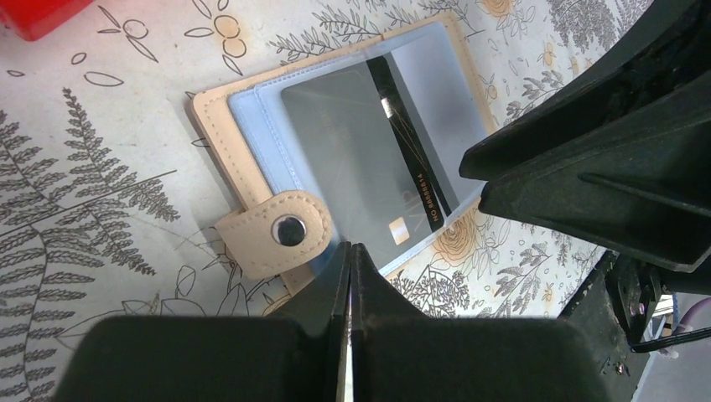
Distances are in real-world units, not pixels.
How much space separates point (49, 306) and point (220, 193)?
58 mm

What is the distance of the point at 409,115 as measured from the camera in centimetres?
17.7

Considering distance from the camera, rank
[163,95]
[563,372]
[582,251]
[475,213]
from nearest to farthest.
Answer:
[563,372] → [163,95] → [475,213] → [582,251]

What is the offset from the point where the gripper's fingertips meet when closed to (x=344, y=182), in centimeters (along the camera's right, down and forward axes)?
(-0.3, -2.8, 0.4)

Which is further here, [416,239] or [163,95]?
[416,239]

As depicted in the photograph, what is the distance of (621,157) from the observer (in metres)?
0.12

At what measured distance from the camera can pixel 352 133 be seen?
0.16 meters

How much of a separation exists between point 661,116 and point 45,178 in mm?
190

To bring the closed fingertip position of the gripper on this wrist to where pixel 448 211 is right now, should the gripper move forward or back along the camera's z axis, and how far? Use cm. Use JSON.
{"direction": "forward", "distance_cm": 3.8}

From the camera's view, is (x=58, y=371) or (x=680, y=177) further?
(x=680, y=177)

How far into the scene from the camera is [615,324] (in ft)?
1.01

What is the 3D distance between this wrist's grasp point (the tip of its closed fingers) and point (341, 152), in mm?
41

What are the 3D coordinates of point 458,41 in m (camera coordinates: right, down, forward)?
(0.060, -0.097, 0.213)

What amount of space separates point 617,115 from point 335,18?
0.13 metres

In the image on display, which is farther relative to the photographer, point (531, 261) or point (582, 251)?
point (582, 251)

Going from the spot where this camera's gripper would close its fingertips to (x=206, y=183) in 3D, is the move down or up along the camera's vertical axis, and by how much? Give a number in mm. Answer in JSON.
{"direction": "up", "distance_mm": 26}

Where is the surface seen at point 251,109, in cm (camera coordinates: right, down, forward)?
(-3.9, -3.6, 13.4)

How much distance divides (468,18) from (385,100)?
10.7 centimetres

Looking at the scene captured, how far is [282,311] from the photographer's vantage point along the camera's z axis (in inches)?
3.18

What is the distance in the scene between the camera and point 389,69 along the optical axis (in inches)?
6.79

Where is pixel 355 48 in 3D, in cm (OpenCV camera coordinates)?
(-0.1, -7.5, 17.2)

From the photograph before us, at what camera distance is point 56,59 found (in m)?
0.11

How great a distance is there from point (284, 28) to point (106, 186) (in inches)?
3.65

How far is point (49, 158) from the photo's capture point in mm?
104

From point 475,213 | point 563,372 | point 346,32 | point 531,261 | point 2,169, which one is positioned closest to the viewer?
point 563,372

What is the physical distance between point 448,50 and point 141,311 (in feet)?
0.63

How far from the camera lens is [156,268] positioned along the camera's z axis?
4.61 inches
